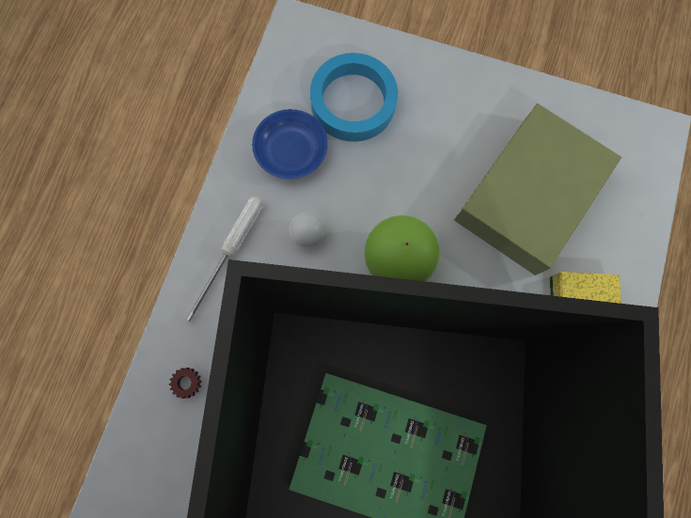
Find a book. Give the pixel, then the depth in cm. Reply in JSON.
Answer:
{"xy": [389, 459], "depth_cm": 51.8}

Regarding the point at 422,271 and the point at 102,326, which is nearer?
the point at 422,271

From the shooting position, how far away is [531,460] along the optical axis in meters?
0.51

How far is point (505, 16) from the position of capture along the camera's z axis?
62.79 inches

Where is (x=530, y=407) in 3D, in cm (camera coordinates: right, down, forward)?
(19.2, 15.4, 53.0)

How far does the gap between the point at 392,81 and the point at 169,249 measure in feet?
3.20

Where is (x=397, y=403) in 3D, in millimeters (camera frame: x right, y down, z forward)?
(54, 150, 530)

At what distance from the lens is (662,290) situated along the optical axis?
141.8cm

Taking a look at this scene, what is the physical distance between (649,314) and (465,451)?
24.6 cm

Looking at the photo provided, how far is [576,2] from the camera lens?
1614mm

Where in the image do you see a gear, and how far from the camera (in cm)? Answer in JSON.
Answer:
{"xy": [178, 379], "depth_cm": 53.8}

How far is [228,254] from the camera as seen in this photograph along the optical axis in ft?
1.86

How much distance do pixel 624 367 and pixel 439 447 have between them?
0.22m

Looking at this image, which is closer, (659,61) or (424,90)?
(424,90)

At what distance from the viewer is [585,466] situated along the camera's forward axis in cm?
40.9

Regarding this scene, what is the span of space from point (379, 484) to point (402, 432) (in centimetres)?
5.5

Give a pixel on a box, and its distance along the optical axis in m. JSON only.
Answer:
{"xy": [538, 190], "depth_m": 0.563}

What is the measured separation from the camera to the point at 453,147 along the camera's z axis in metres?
0.62

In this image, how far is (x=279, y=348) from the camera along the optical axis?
21.86 inches

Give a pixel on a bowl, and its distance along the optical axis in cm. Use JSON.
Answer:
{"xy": [290, 144], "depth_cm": 60.7}
